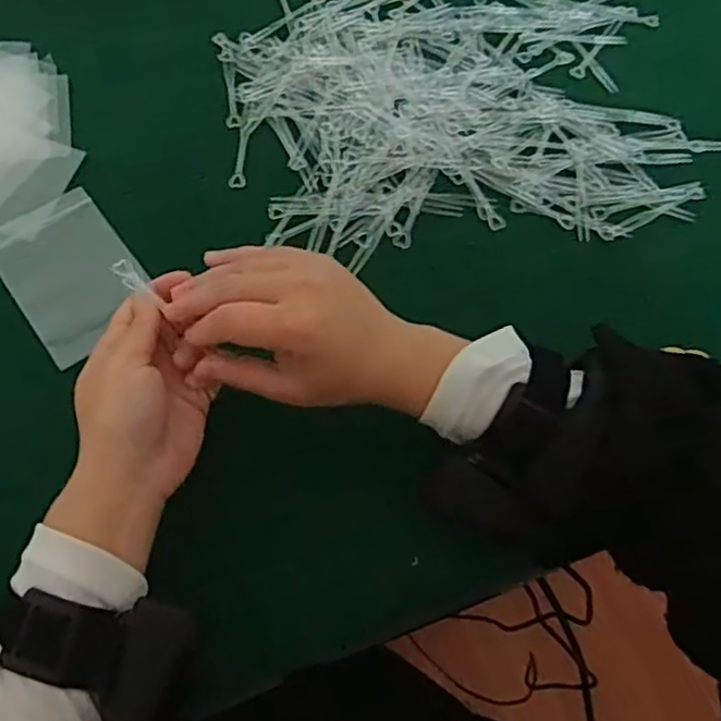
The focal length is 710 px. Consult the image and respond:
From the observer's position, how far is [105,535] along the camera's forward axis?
13.27 inches

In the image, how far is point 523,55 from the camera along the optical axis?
0.580 metres

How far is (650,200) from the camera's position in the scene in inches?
20.68

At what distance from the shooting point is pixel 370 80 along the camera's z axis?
54.5 cm

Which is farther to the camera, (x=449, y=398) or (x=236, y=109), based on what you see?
(x=236, y=109)

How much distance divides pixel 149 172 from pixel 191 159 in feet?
0.106

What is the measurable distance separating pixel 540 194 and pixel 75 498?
373 millimetres

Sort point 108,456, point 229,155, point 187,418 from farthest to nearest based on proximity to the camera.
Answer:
point 229,155
point 187,418
point 108,456

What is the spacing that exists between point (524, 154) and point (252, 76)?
0.717 ft

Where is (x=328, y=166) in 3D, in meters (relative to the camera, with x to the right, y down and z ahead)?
(-0.024, -0.143, 0.515)

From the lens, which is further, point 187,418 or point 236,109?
point 236,109

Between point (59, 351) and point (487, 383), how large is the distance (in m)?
0.265

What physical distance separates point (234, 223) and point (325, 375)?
0.595ft

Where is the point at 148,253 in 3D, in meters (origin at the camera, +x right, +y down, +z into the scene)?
(-0.146, -0.074, 0.475)

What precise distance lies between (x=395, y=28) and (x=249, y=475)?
0.420m

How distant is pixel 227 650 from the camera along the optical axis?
0.669 meters

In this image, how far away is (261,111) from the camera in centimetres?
53.1

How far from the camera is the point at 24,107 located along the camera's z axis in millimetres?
504

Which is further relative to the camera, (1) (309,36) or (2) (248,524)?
(2) (248,524)

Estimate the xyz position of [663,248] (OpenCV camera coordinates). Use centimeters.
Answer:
(21.7, -8.1, 52.7)

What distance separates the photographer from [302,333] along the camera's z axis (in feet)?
1.123

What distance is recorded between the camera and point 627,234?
1.681ft

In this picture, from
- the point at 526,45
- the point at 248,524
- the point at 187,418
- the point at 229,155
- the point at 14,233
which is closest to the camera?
the point at 187,418
